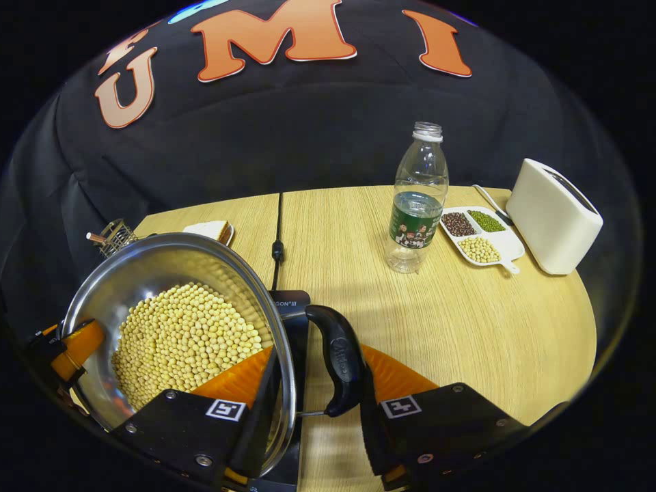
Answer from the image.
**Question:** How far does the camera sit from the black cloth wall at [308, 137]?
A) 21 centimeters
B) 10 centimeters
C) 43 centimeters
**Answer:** C) 43 centimeters

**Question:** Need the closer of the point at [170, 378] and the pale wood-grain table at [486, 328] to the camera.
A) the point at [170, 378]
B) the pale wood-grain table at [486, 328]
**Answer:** A) the point at [170, 378]

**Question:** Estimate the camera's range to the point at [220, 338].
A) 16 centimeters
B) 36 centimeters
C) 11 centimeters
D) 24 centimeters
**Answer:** A) 16 centimeters

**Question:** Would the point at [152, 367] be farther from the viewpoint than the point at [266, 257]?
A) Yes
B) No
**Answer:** B) No

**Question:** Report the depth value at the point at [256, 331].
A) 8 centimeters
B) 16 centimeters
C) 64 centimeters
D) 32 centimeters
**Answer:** B) 16 centimeters

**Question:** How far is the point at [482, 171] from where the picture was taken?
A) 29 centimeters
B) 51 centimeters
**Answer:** B) 51 centimeters

